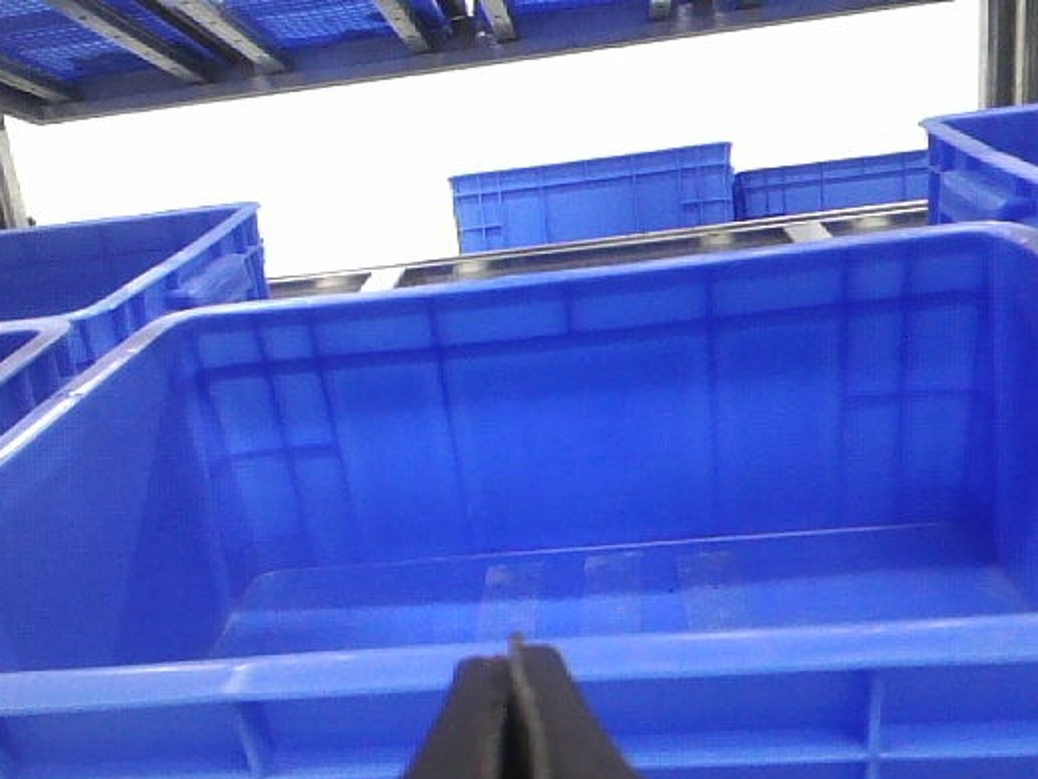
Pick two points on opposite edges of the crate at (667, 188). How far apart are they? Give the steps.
Actual size ≈ 39.7 cm
Edge pixels: (455, 216), (732, 181)
Size in pixels = sqrt((732 - 455)^2 + (216 - 181)^2) = 279 px
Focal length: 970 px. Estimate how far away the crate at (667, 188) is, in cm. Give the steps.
Distance from the camera = focal length * actual size / size in pixels = 970 * 39.7 / 279 = 138.0 cm
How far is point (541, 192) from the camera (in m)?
1.408
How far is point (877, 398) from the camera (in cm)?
48.8
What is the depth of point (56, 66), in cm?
189.9
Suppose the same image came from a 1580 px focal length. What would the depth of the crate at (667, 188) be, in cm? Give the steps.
Distance from the camera = focal length * actual size / size in pixels = 1580 * 39.7 / 279 = 224.8 cm
